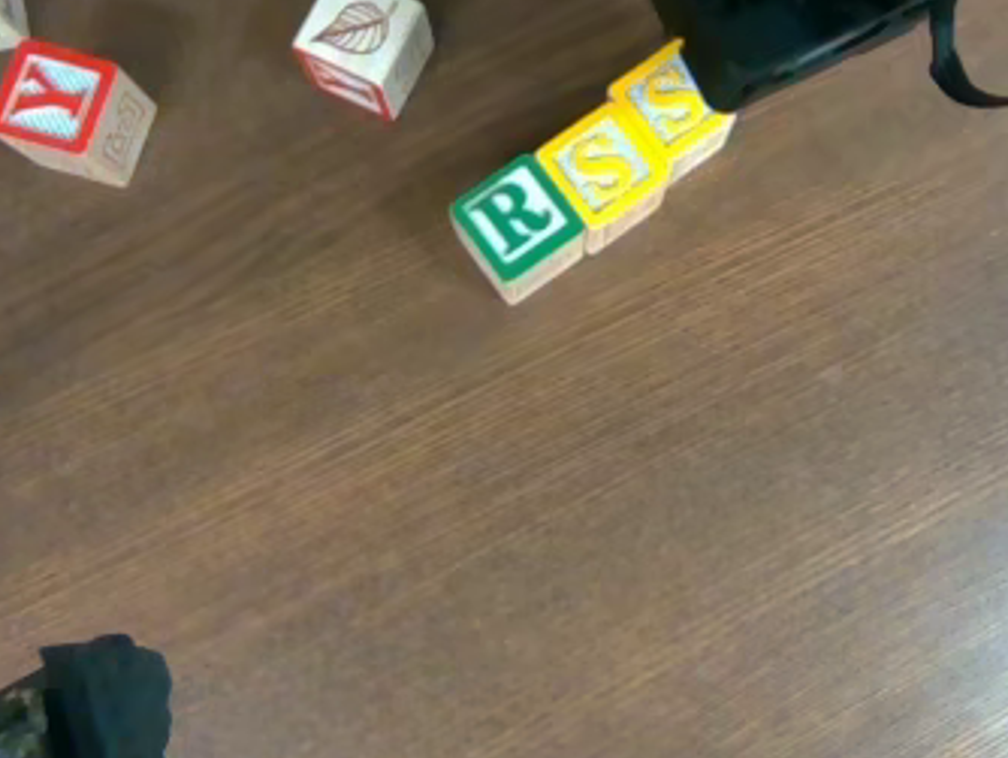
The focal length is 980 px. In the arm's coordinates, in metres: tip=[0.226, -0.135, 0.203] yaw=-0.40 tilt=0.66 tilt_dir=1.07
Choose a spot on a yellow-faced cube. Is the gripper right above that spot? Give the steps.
Yellow-faced cube: at (605, 161)
Spot straight below the gripper: (592, 584)
Gap right in the picture ≈ 0.001 m
Gap up in the picture ≈ 0.125 m
Picture right, in the arm's axes = (cos(yaw), sin(yaw)) = (cos(-0.40), sin(-0.40)) = (0.921, -0.389)
Picture up, in the arm's axes = (-sin(yaw), cos(yaw)) = (0.389, 0.921)
Move = gap right × picture right + gap up × picture up = 0.001 × (0.921, -0.389) + 0.125 × (0.389, 0.921) = (0.050, 0.115) m
Goal = tip + move = (0.226, -0.135) + (0.050, 0.115) = (0.276, -0.020) m
Distance to move = √(0.050² + 0.115²) = 0.125 m
Lined up (within 0.02 m)? 0.125 ≥ 0.02, so no
